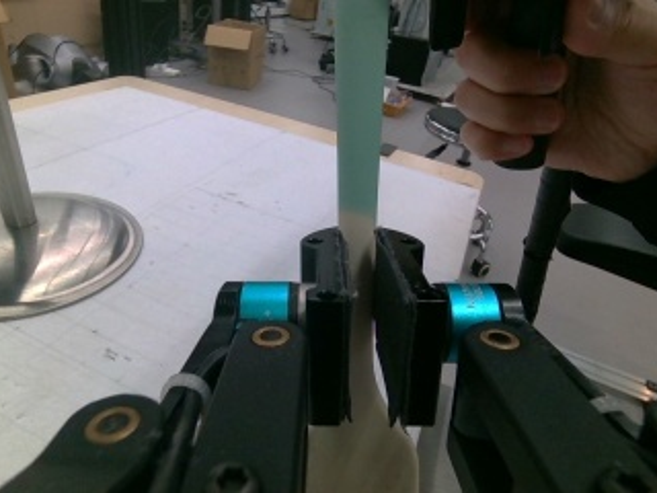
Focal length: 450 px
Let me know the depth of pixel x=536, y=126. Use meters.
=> ~0.189 metres
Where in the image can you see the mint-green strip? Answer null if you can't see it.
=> x=358, y=124
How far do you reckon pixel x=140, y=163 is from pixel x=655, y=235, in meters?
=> ~0.410 metres
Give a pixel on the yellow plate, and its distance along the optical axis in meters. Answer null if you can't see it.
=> null
